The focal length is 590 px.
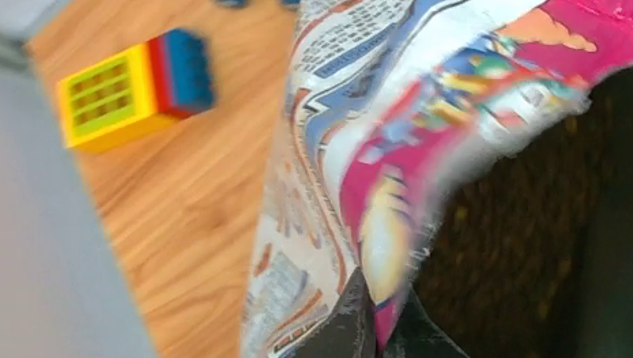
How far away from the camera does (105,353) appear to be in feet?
1.740

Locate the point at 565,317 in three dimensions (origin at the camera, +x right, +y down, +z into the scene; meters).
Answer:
(0.162, 0.090, 0.362)

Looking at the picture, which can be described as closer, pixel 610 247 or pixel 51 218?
pixel 610 247

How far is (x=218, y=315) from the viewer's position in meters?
0.491

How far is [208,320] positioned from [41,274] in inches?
6.19

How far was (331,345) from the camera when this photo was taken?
94 millimetres

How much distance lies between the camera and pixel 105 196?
562mm

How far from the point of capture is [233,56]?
514 millimetres

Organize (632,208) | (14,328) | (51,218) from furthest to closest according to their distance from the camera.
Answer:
1. (51,218)
2. (14,328)
3. (632,208)

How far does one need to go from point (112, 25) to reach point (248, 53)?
0.520 feet

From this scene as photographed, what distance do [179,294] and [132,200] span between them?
0.098 m

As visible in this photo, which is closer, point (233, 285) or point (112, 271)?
point (233, 285)

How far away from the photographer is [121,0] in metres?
0.582

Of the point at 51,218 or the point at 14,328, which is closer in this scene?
the point at 14,328

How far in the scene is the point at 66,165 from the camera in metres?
0.630

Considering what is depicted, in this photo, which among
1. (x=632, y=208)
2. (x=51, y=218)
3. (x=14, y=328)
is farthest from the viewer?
(x=51, y=218)

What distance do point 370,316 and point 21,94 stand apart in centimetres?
63.2

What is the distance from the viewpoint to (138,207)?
0.544 m

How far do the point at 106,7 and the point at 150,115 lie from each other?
14.9cm

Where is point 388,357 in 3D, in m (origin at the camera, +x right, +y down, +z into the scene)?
(0.011, 0.027, 0.089)

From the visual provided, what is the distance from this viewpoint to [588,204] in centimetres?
36.0

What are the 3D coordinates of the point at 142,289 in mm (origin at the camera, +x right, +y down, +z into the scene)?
(-150, 97, 530)

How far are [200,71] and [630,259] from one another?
36.1 cm
